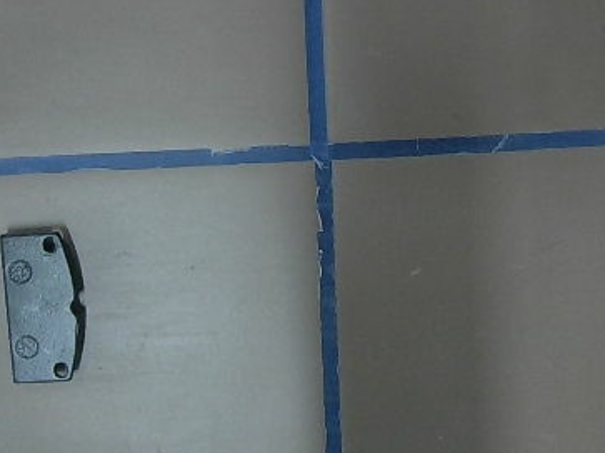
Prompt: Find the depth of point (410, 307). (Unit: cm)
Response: 46.2 centimeters, roughly.

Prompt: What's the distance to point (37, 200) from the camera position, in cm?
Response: The camera is 44.8 centimeters from point (37, 200).

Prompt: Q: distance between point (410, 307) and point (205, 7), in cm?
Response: About 21.1 centimeters, straight-line.

